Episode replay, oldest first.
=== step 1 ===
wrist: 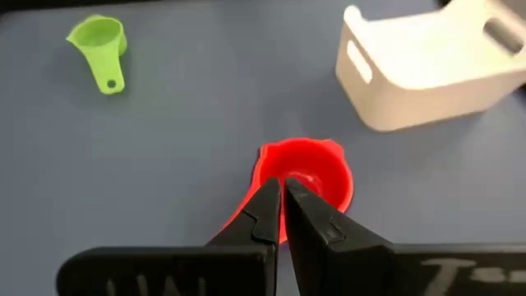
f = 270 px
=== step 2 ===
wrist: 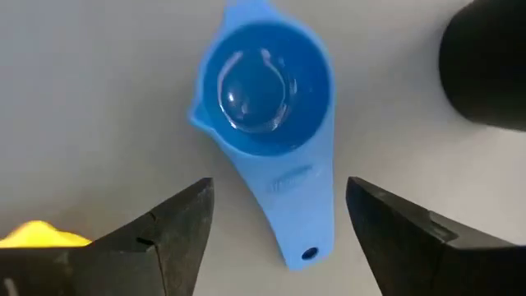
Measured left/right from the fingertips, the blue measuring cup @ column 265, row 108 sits 0.9 cm left.
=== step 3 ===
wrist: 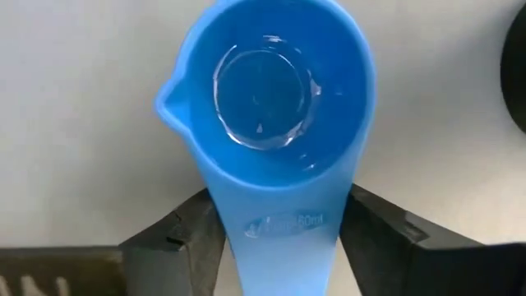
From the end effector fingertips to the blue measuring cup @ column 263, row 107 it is 3.6 cm.
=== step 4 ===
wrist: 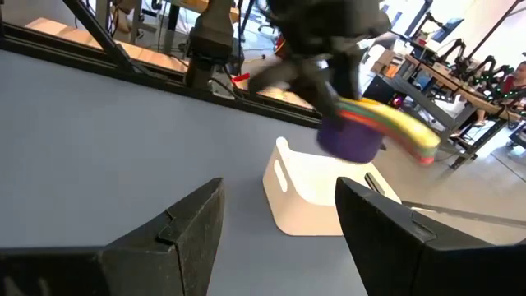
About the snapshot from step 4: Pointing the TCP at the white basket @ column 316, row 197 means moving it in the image down.
